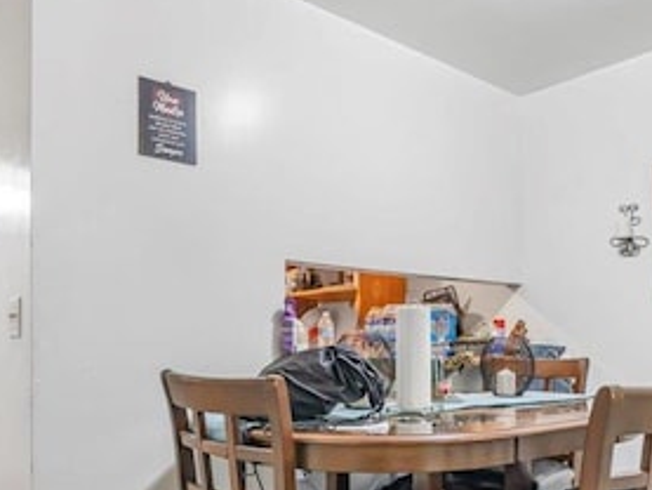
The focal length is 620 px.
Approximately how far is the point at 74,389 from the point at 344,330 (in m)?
1.62

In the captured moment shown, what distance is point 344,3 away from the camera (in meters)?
2.56

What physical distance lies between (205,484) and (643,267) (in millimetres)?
2295

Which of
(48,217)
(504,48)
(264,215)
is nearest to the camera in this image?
(48,217)

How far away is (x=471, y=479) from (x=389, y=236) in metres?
1.06

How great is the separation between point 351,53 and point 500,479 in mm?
1749

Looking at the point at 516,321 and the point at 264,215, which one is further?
the point at 516,321

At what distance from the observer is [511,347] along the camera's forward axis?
8.30 feet

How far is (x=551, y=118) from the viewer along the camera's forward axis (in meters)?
3.29

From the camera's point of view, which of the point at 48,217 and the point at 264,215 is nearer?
the point at 48,217

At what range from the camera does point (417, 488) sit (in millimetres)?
1674

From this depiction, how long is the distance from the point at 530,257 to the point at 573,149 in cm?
56

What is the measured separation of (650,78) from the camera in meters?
2.93

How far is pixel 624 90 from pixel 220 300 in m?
2.15

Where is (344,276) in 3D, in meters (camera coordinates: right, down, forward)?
(0.09, 0.18, 3.16)

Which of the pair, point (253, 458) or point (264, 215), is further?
point (264, 215)

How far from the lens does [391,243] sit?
2.68 meters

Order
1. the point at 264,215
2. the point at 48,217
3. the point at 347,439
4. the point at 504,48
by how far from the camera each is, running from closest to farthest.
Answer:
the point at 347,439 < the point at 48,217 < the point at 264,215 < the point at 504,48

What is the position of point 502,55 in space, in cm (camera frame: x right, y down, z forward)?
(80, -83, 299)

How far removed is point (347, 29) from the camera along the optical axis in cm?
267

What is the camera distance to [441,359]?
2.65m

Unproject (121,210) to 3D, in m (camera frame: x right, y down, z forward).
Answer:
(-0.62, -0.09, 1.91)

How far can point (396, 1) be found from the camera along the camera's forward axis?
2545 millimetres
